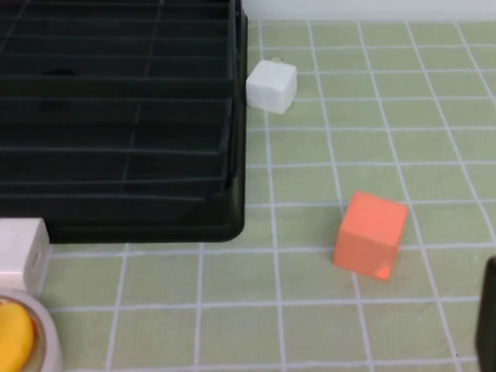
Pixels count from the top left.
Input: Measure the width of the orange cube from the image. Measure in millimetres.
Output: 35 millimetres
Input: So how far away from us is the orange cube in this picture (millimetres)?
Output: 384 millimetres
